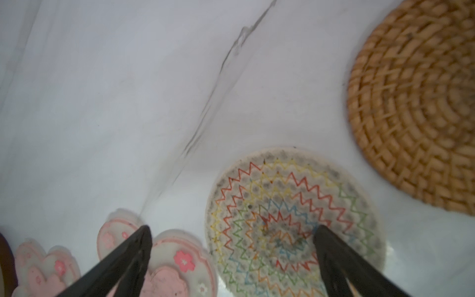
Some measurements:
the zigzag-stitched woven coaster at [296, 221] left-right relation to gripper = right
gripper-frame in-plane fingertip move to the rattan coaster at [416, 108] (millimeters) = 92 to the right, 64 up
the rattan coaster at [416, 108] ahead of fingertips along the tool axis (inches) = 0.7
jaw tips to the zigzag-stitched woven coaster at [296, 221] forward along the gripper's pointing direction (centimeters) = 0.8
